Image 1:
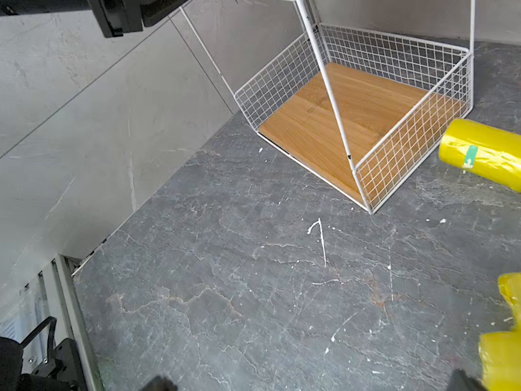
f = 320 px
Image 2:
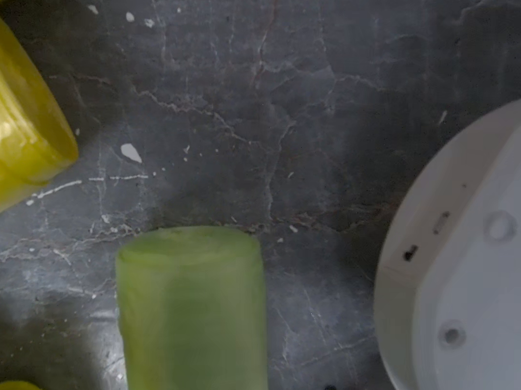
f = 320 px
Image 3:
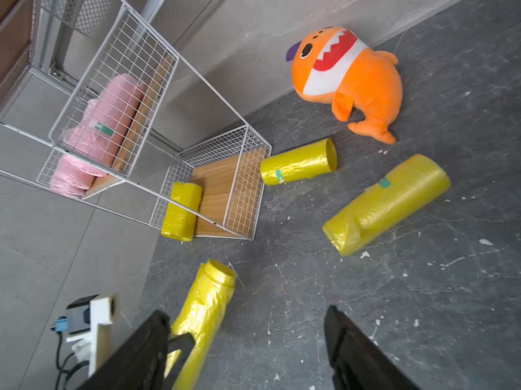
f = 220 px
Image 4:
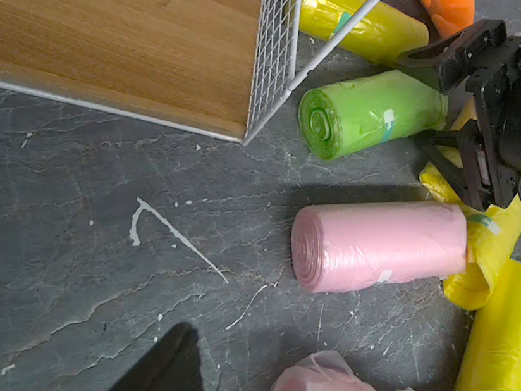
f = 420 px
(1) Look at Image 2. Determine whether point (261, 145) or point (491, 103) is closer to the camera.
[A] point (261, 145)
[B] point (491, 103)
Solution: [A] point (261, 145)
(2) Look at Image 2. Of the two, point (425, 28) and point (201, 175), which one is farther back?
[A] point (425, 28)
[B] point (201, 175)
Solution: [A] point (425, 28)
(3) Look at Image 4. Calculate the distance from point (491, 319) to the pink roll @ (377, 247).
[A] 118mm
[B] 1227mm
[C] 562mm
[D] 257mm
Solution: [A] 118mm
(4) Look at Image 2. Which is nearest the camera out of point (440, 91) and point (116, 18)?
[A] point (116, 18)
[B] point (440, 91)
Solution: [A] point (116, 18)
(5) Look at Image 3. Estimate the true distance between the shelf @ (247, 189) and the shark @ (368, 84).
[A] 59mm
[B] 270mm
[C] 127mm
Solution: [B] 270mm
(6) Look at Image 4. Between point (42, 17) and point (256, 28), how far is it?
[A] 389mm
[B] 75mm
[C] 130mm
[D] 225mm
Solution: [C] 130mm
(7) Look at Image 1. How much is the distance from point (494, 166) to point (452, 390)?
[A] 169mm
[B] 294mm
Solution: [B] 294mm
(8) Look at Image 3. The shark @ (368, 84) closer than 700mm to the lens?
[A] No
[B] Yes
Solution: [B] Yes
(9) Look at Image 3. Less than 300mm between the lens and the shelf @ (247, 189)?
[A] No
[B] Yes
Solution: [A] No
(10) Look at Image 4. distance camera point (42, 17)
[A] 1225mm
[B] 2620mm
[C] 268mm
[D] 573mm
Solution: [C] 268mm
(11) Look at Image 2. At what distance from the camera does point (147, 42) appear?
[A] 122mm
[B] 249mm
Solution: [A] 122mm
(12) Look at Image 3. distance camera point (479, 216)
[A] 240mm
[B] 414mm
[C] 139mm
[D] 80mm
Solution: [A] 240mm
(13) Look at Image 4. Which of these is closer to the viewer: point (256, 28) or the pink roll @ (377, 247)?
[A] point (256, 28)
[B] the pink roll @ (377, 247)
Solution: [B] the pink roll @ (377, 247)
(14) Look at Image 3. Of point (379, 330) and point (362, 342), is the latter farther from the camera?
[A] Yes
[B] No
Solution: [B] No
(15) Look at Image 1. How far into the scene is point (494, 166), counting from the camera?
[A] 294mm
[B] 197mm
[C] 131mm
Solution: [A] 294mm
